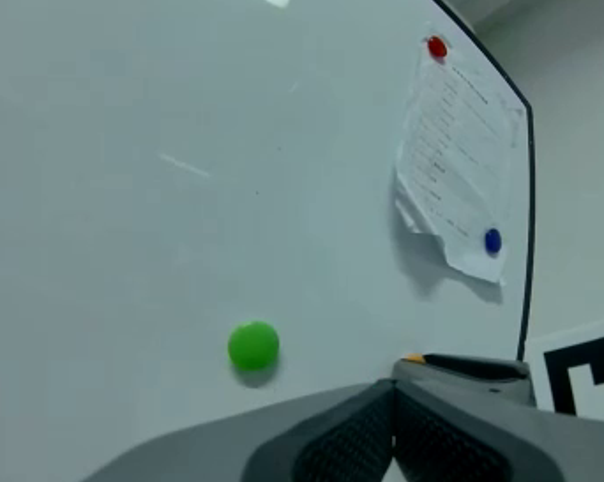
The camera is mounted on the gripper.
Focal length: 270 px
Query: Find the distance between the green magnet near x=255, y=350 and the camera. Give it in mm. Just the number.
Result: 151
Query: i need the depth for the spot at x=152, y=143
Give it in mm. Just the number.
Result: 150
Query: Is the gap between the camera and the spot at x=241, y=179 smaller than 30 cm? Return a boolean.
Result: True
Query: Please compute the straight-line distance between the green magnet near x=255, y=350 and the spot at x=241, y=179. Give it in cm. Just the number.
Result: 10.0
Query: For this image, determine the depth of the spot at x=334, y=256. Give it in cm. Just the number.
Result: 18.4
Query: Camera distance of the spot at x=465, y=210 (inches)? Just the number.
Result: 9.5
